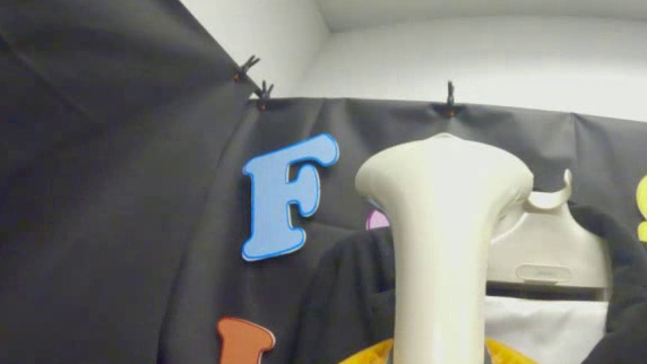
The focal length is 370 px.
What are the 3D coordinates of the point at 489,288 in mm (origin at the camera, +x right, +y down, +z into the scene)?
(124, 97, 251)

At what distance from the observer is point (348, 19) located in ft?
6.438

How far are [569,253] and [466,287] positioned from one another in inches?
7.50

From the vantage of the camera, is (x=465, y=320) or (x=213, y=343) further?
(x=213, y=343)

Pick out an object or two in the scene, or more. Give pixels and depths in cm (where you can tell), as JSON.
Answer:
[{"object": "white shirt", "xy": [543, 336], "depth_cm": 19.9}, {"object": "pale hanger", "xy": [543, 249]}, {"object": "cream garment steamer", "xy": [441, 322], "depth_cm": 10.9}]

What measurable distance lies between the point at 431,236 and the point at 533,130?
792 mm

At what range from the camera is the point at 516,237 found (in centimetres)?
26.4

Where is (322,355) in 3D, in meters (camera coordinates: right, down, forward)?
(-0.010, 0.144, 0.241)

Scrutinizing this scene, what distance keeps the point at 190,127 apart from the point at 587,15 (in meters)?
1.941

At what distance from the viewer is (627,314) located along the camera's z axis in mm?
171

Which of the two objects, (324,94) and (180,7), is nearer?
(180,7)

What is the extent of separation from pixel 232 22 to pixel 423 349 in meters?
1.561

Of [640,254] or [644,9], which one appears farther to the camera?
[644,9]

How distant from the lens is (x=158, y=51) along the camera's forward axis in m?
0.684

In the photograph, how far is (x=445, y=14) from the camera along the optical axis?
68.20 inches

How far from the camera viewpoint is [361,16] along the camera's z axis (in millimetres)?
1911

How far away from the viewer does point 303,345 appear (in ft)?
0.873

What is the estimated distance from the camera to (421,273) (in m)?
0.124
